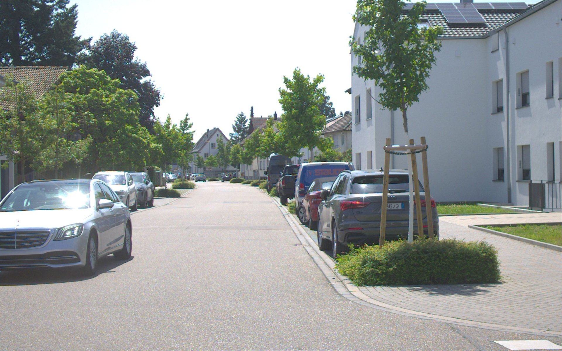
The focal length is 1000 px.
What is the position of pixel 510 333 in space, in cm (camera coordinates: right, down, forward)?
(221, 154, 961)

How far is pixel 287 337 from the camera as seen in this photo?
9254 millimetres

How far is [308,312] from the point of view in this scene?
11.2 meters

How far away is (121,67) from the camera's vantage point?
78022 millimetres

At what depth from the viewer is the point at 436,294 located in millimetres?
12556

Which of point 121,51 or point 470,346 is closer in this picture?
point 470,346

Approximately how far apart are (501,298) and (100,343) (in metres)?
5.28

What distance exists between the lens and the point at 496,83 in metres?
44.2

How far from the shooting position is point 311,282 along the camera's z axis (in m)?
14.4

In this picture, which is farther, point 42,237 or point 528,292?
point 42,237

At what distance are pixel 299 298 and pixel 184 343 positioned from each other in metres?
3.66

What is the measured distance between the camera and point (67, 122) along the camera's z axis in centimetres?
5006

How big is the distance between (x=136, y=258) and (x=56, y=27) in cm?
6381

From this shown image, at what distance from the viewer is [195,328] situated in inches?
389

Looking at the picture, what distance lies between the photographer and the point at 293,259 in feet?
61.3

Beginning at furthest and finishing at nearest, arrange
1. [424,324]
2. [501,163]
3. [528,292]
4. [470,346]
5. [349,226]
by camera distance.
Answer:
[501,163], [349,226], [528,292], [424,324], [470,346]

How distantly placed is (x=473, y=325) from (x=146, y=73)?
2802 inches

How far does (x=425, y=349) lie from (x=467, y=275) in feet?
16.6

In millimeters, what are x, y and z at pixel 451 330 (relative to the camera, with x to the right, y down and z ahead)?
(1672, 1531, 9713)

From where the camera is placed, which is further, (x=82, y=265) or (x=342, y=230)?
(x=342, y=230)

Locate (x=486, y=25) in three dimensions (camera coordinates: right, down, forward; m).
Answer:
(9.46, -6.64, 45.66)

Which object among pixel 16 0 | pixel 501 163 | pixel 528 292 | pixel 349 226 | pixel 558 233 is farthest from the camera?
pixel 16 0

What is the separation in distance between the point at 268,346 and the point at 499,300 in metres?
4.14
